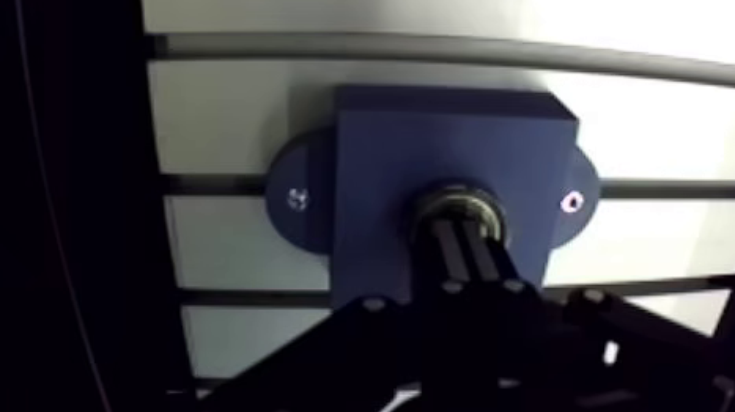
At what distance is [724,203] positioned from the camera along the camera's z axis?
0.23 metres

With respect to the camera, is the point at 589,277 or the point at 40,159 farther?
the point at 589,277

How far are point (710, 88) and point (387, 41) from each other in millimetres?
126

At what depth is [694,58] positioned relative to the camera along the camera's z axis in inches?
7.70

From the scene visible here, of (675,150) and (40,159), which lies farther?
(675,150)

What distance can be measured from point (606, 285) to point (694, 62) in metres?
0.10

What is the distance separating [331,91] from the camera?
0.19m

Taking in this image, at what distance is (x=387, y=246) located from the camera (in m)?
0.19

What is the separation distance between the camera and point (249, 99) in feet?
0.63

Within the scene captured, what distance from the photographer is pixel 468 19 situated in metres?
0.18

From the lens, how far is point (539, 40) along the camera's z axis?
189 millimetres

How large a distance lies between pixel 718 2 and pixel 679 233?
9.9 centimetres

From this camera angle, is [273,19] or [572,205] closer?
[273,19]

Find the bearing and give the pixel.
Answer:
(457, 197)

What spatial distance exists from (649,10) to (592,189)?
67 mm

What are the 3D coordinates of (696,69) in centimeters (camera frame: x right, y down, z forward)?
(12.9, -5.2, 20.6)

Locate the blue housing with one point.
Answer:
(378, 145)

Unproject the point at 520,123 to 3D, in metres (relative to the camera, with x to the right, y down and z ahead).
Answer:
(0.046, -0.025, 0.176)

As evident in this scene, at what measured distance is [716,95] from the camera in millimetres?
204
